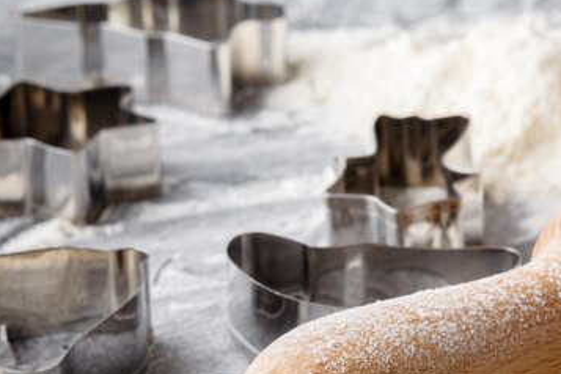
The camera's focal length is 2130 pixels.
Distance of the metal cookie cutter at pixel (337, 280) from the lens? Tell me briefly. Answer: The metal cookie cutter at pixel (337, 280) sits about 47.6 cm away.
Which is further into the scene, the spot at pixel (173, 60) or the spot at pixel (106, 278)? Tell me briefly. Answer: The spot at pixel (173, 60) is the farther one.
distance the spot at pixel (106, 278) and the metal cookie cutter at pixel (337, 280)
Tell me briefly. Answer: Straight line: 5.2 cm.
